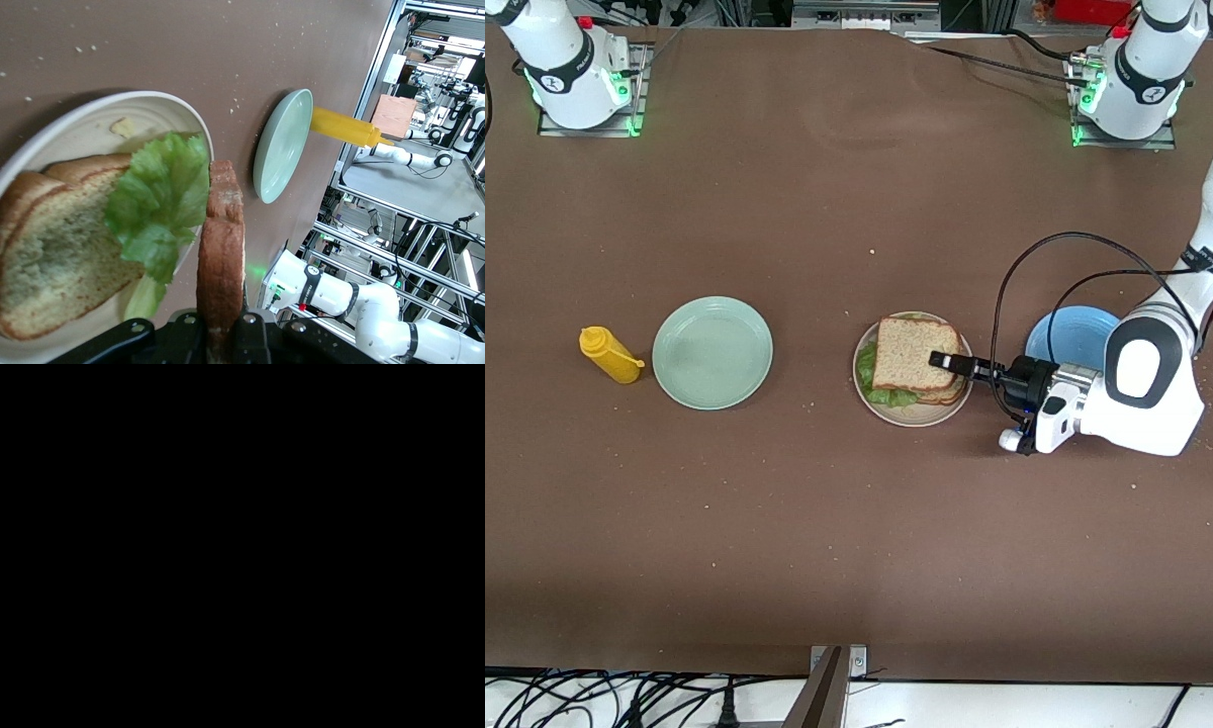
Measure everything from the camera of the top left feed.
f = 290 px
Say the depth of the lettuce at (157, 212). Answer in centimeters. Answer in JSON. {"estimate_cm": 20.3}
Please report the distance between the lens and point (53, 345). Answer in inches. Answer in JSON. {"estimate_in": 7.8}
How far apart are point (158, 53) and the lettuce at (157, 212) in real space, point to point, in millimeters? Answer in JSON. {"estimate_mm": 113}
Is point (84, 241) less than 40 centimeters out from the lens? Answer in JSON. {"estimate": true}
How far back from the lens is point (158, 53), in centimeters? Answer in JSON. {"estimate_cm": 20.8}
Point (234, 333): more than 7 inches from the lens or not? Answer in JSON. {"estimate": false}
